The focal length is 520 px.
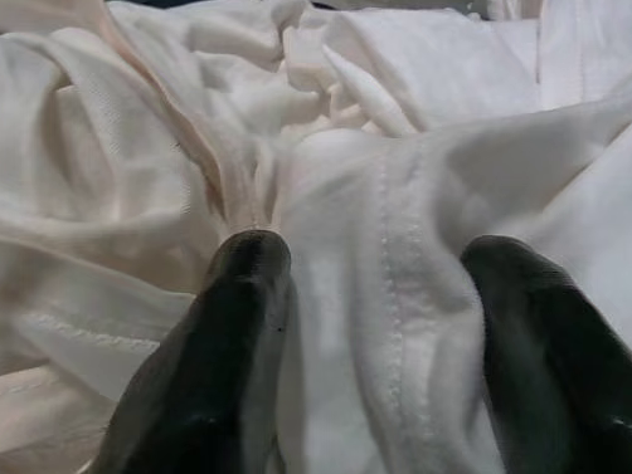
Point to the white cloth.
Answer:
(379, 245)

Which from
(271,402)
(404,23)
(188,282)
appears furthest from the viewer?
(404,23)

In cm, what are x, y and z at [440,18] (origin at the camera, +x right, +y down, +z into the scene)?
(4.1, -7.2, 16.4)

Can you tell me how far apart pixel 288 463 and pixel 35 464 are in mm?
52

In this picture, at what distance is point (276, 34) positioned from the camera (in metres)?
0.21

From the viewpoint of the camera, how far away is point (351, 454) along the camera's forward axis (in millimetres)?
86

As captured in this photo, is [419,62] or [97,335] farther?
[419,62]

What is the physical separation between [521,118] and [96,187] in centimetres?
9.6

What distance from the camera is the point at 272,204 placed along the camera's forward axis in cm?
13.6

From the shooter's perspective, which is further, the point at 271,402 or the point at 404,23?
the point at 404,23

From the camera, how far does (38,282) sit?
100 millimetres

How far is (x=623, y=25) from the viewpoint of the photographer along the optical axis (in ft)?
0.49

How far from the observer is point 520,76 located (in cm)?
14.0

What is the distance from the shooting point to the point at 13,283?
9.9 centimetres

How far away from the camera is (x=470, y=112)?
5.16 inches

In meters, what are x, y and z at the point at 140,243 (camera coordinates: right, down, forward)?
(-0.038, 0.001, 0.113)

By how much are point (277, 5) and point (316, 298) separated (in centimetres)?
17.4

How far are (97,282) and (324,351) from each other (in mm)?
46
